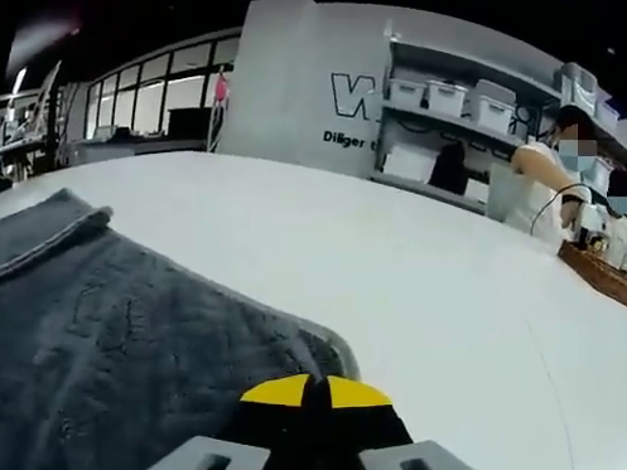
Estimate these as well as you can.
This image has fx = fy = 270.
depth at the spot at (312, 45) = 2.3 m
distance camera to the spot at (148, 266) = 0.2 m
the spot at (418, 177) distance to camera = 2.1 m
the spot at (413, 38)/the spot at (150, 232) closer to camera = the spot at (150, 232)
the spot at (302, 155) range from camera = 2.7 m
the spot at (372, 62) depth = 2.2 m
range the spot at (150, 232) to the spot at (372, 62) = 2.7 m
